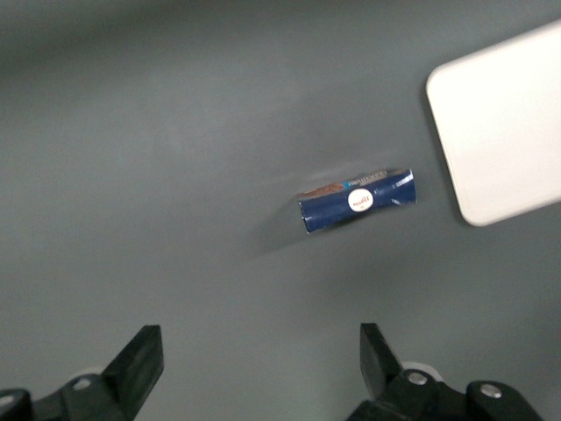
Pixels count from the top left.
(1) For this image, determine the depth of the spot at column 484, row 281.
(1) 22.5 inches (2) 14.7 inches
Solution: 1
(2) For this image, determine the depth of the spot at column 141, row 385.
(1) 8.4 inches (2) 5.1 inches
Solution: 2
(3) For this image, determine the depth of the spot at column 198, row 199.
(1) 10.0 inches (2) 4.6 inches (3) 21.6 inches (4) 47.0 inches
Solution: 3
(4) For this image, determine the depth of the spot at column 312, row 349.
(1) 46.9 inches (2) 23.8 inches
Solution: 2
